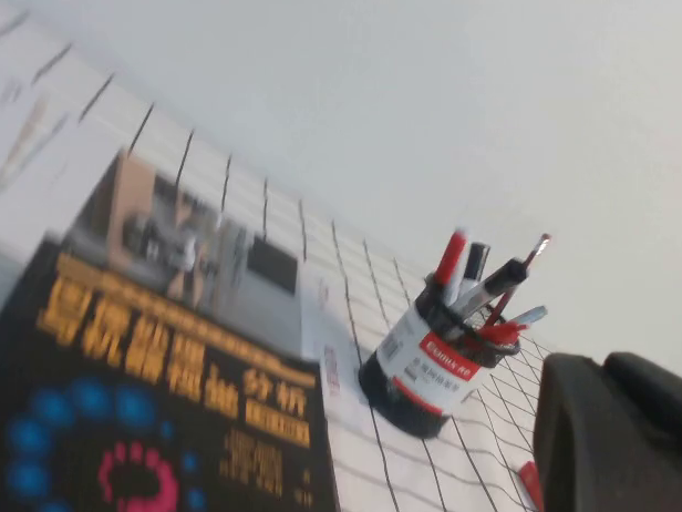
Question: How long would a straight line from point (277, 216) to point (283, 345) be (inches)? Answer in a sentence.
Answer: The actual distance between point (277, 216) and point (283, 345) is close to 9.6 in.

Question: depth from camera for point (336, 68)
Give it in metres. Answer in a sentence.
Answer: The z-distance from the camera to point (336, 68) is 0.769 m.

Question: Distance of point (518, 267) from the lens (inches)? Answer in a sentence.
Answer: Point (518, 267) appears at a camera distance of 18.3 in.

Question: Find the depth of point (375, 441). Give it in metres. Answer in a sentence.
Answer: In this image, the depth of point (375, 441) is roughly 0.492 m.

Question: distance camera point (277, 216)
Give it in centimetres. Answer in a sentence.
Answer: Measured from the camera, point (277, 216) is 74.0 cm away.

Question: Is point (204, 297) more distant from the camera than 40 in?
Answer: Nope

